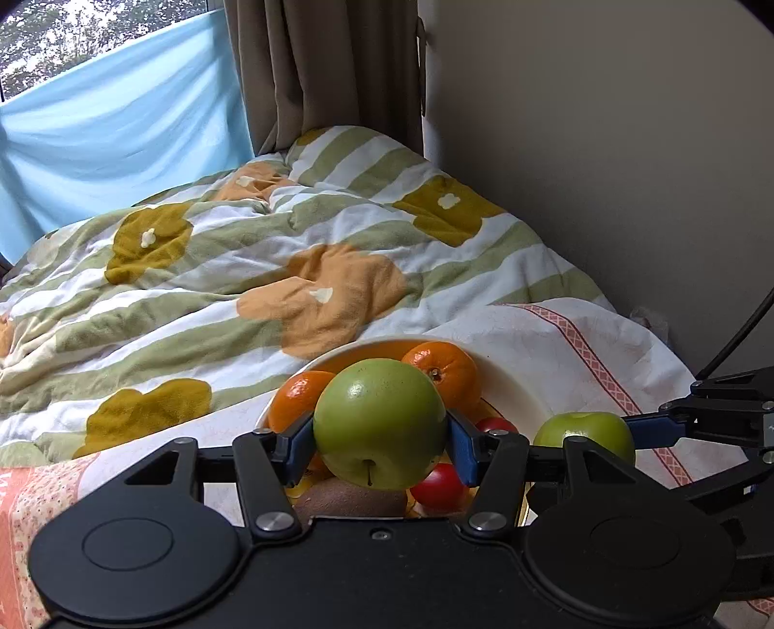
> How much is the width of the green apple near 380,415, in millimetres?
49
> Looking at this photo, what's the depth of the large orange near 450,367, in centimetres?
22.2
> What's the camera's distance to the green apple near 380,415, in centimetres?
12.2
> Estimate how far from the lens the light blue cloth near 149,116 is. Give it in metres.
0.896
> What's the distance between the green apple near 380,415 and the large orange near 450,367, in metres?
0.109
